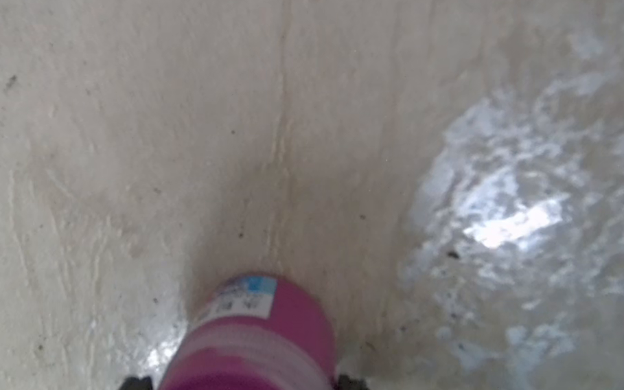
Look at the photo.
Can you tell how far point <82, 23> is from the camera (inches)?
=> Its depth is about 3.8 inches.
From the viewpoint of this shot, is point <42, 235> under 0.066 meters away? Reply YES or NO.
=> NO
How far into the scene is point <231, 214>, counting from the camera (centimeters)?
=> Point <231, 214> sits about 10.6 centimeters away.
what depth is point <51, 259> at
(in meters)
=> About 0.111 meters from the camera.
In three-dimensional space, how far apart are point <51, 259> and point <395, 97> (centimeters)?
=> It comes to 9.1 centimeters.
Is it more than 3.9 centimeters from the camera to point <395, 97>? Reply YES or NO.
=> YES
